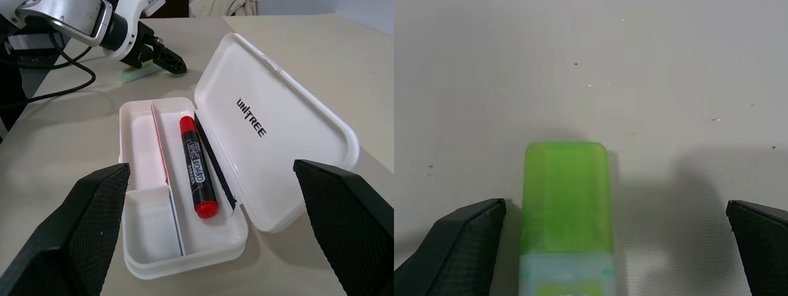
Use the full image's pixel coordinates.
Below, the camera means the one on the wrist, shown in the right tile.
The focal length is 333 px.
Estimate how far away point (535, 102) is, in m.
0.11
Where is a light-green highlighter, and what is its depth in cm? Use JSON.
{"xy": [565, 259], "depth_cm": 8.0}
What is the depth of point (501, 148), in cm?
10.6
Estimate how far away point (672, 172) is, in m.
0.11
